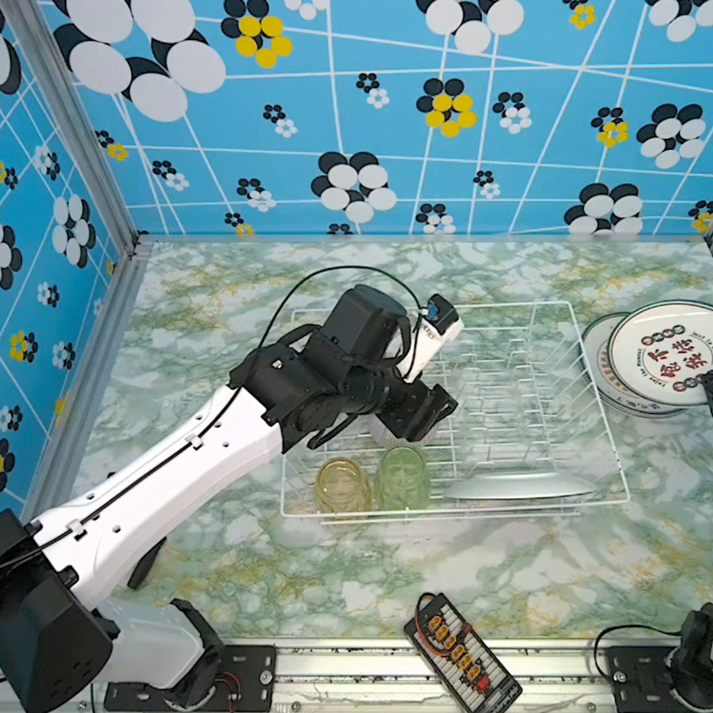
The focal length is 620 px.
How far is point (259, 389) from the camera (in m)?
0.514
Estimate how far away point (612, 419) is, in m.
0.968
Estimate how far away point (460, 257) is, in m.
1.196
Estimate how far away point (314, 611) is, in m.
0.805
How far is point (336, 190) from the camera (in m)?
1.190
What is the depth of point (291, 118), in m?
1.070
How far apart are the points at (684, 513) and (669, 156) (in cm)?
61.8
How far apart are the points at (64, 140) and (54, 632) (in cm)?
86.7
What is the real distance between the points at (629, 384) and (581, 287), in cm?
29.3
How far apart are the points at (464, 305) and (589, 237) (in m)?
0.334
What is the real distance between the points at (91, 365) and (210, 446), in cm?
72.6
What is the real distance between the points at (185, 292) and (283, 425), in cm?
71.6
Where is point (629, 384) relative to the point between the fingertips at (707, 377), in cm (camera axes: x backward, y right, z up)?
-1.4, -10.5, -1.2
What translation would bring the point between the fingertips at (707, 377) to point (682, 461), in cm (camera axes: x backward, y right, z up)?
-5.7, -0.8, -13.5
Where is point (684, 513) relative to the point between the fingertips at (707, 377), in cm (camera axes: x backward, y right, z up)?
-0.1, -3.3, -19.3
